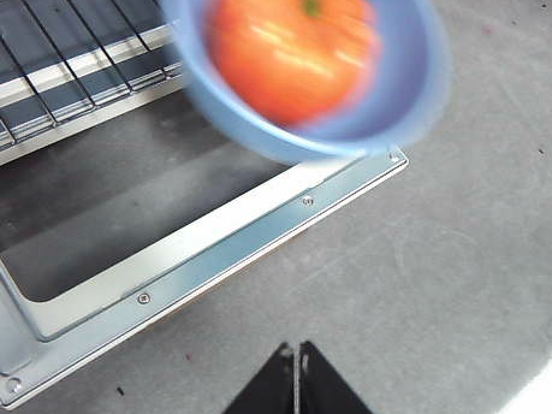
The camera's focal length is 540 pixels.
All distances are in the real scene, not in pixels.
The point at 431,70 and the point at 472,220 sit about 190 mm from each other.
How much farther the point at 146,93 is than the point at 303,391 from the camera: 315 mm.
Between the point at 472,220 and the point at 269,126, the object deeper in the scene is the point at 472,220.
